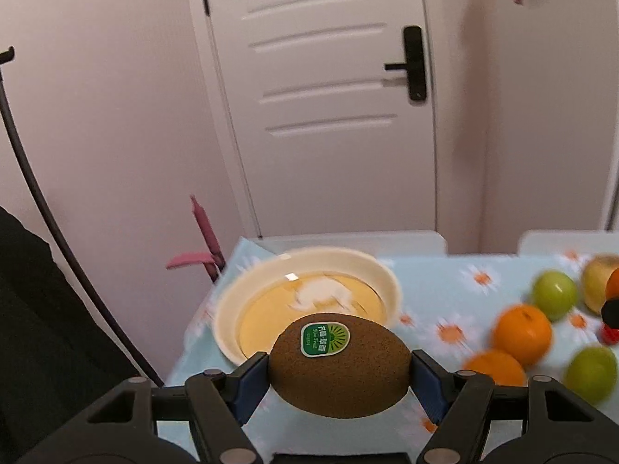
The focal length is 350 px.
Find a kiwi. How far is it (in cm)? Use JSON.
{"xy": [353, 375], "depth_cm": 12.9}
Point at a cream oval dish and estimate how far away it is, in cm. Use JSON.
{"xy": [304, 281], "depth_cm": 43.3}
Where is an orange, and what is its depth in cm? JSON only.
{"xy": [523, 334], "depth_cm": 27.3}
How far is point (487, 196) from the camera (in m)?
1.213
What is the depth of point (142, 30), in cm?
69.8
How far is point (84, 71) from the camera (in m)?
0.536
